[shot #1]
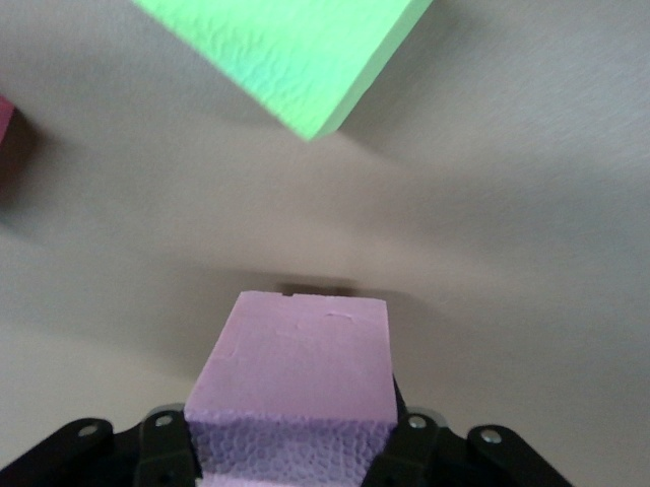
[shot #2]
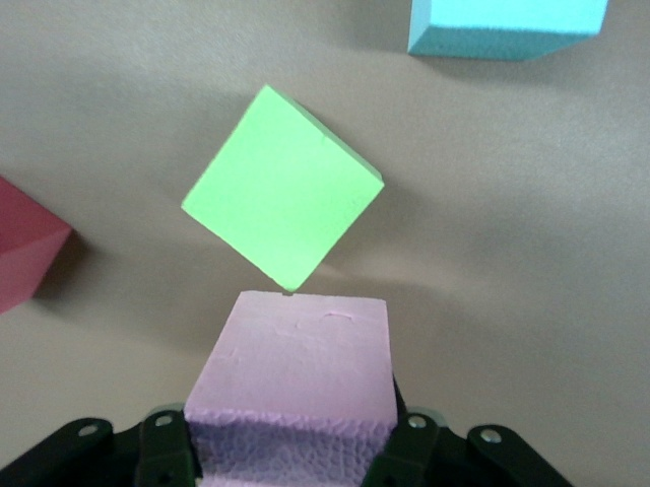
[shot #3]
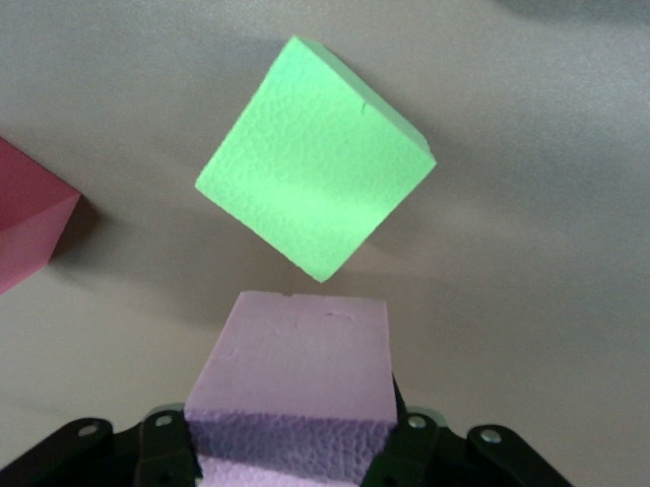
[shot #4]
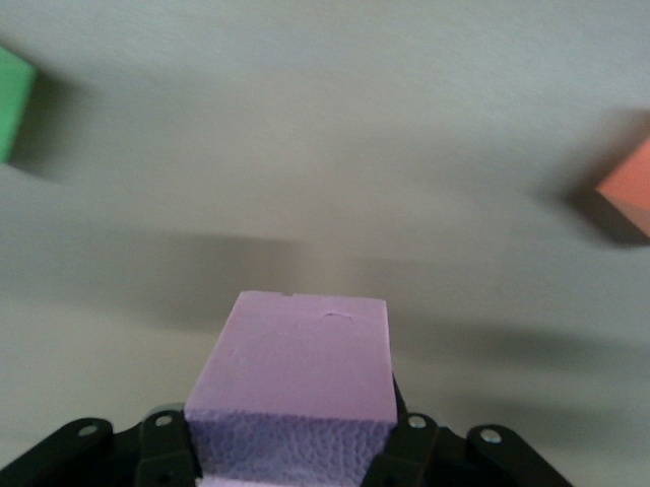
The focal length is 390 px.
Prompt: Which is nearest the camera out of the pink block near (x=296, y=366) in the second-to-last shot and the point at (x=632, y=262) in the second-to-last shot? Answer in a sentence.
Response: Comparing how far the pink block near (x=296, y=366) in the second-to-last shot and the point at (x=632, y=262) in the second-to-last shot are from the camera, the nearer is the pink block near (x=296, y=366) in the second-to-last shot.

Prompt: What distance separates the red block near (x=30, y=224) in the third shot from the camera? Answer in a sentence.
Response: The camera depth at the red block near (x=30, y=224) in the third shot is 18.4 cm.

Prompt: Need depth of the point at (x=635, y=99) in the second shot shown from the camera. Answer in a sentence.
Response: The point at (x=635, y=99) in the second shot shown is at a depth of 19.4 cm.

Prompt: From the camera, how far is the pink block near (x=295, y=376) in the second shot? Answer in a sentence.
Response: The distance between the lens and the pink block near (x=295, y=376) in the second shot is 12.1 cm.

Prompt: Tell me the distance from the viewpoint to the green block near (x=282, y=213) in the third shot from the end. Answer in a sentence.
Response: The camera sees the green block near (x=282, y=213) in the third shot from the end at a depth of 15.9 cm.

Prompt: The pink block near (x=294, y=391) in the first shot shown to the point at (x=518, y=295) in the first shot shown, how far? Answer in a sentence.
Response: A string stretched from the pink block near (x=294, y=391) in the first shot shown to the point at (x=518, y=295) in the first shot shown would measure 11.6 cm.

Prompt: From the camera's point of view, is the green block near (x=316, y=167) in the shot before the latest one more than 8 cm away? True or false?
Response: true

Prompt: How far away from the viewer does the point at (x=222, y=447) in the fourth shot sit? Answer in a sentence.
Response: The z-distance from the camera to the point at (x=222, y=447) in the fourth shot is 10.8 cm.

